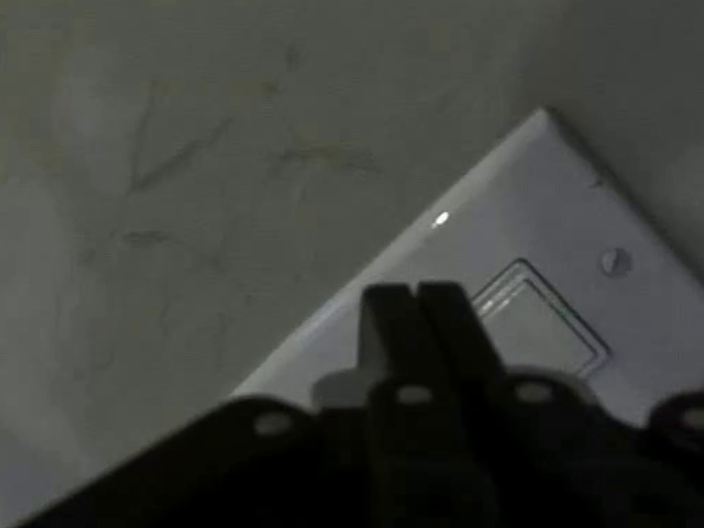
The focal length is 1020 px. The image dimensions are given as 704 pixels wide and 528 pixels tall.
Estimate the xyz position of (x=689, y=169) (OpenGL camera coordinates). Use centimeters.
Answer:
(8.1, 2.3, -25.8)

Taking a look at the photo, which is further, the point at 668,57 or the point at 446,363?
the point at 668,57

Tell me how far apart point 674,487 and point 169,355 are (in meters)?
0.171

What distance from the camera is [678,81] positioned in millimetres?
255

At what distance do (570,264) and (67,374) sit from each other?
0.130 meters

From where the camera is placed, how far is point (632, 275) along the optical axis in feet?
0.843

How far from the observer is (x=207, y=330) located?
0.845ft

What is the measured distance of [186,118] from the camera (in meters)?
0.249

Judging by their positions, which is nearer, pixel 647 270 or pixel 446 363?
pixel 446 363

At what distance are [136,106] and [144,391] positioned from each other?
0.073m

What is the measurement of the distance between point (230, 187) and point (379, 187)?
0.121 feet

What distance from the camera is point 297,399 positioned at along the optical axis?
10.11 inches

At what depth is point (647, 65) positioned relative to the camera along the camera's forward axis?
0.254m

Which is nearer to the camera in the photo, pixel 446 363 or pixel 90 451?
pixel 446 363

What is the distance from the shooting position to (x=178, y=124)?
0.249 m

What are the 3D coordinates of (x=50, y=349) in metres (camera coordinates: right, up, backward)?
(-0.078, -0.022, -0.256)

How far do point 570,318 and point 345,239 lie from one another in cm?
5.8

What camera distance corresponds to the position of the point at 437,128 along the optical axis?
253 millimetres

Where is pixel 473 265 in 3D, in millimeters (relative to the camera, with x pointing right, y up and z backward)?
(29, 0, -254)

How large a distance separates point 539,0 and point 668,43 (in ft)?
0.106

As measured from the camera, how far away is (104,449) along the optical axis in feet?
0.857
